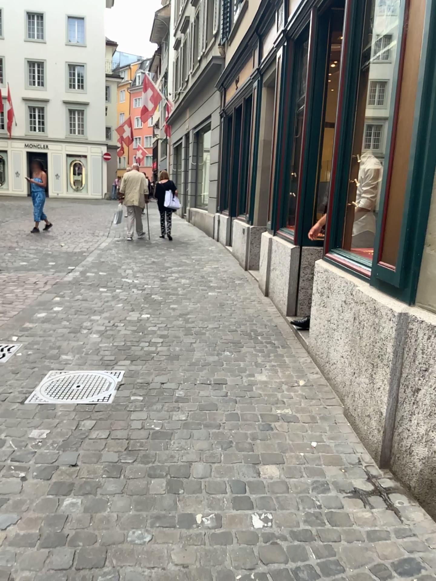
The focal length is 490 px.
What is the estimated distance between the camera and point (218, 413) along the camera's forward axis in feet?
9.20

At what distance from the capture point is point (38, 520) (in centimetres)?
189

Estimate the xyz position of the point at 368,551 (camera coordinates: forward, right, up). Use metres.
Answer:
(1.77, 0.55, -0.97)

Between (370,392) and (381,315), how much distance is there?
0.41 metres

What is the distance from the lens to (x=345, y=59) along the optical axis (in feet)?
10.8

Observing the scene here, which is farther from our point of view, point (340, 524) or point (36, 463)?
point (36, 463)

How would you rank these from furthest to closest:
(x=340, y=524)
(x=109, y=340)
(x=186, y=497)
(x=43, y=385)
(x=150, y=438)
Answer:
(x=109, y=340) → (x=43, y=385) → (x=150, y=438) → (x=186, y=497) → (x=340, y=524)

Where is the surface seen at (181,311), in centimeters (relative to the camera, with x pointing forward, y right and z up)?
(494, -36, -27)

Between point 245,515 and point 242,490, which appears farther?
point 242,490

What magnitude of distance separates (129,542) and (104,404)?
1174mm

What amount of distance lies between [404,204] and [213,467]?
1507 mm

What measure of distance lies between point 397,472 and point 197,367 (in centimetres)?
164

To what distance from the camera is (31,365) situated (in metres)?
3.43

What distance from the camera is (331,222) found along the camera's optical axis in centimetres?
352

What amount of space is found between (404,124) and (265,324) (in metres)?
2.67

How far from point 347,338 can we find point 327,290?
1.92ft

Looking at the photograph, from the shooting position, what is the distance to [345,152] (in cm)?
338

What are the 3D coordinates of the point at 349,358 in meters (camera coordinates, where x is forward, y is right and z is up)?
(2.75, 0.75, -0.42)

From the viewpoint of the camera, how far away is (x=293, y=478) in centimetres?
220

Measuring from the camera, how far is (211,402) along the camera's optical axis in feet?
9.68

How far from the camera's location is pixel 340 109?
11.1 ft

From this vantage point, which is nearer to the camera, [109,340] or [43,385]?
[43,385]

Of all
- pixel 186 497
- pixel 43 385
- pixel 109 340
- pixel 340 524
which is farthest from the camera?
pixel 109 340
